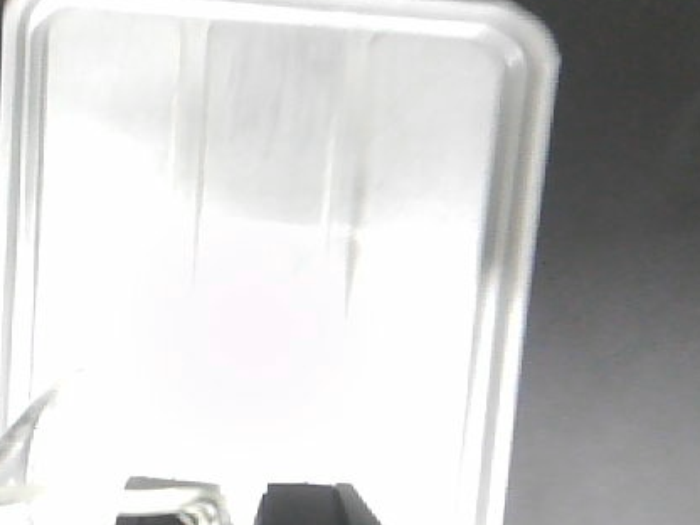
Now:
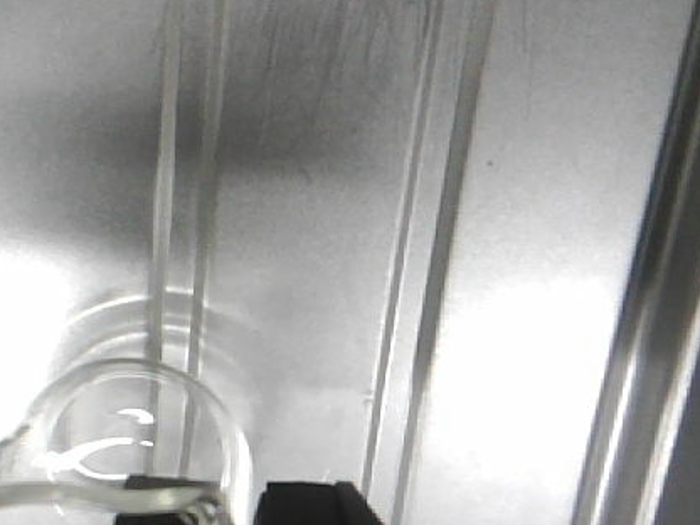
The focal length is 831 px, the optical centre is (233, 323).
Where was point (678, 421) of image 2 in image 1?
[520, 367]
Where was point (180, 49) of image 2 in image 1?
[182, 116]
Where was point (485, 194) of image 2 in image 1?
[377, 206]
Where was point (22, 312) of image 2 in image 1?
[77, 284]
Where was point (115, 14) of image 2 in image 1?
[142, 96]
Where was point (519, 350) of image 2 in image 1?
[408, 312]
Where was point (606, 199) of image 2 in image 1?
[456, 210]
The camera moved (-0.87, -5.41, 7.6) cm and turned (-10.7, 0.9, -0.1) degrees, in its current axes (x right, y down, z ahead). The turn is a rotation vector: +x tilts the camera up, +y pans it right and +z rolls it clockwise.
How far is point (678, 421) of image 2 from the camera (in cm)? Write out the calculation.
In image 1: (520, 367)
Lens distortion: small
Corrected for the turn = (520, 367) rotated by (10.7, -0.9, 0.1) degrees = (508, 212)
Parallax in y = 212 - 421 = -209 px
Pixels from centre = 212 - 323 = -111 px
Depth = (focal length * move down - pixels from centre * move ahead) / parallax = (831 * (-5.41) - (-111) * 7.6) / (-209) = (-4495.71 - (-843.6)) / (-209) = -3652.11 / (-209) = 17.5 cm
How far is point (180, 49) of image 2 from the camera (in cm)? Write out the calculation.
In image 1: (182, 116)
Lens distortion: small
Corrected for the turn = (182, 116) rotated by (10.7, -0.9, 0.1) degrees = (165, -59)
Parallax in y = -59 - 49 = -108 px
Pixels from centre = -59 - 323 = -382 px
Depth = (focal length * move down - pixels from centre * move ahead) / parallax = (831 * (-5.41) - (-382) * 7.6) / (-108) = (-4495.71 - (-2903.2)) / (-108) = -1592.51 / (-108) = 14.7 cm
